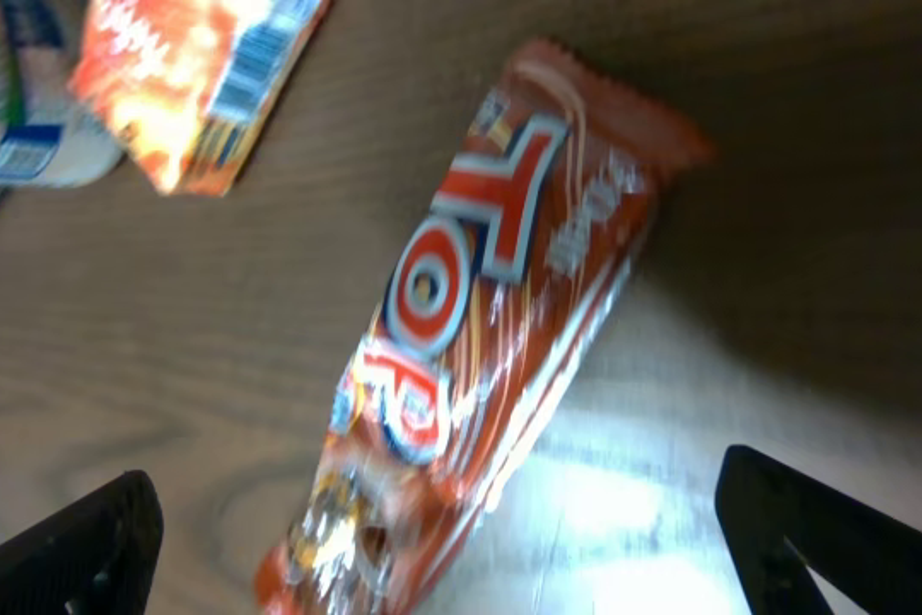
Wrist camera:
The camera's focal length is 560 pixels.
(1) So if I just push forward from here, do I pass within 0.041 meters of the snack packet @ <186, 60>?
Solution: no
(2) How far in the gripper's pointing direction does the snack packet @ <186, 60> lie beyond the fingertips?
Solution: 8.1 centimeters
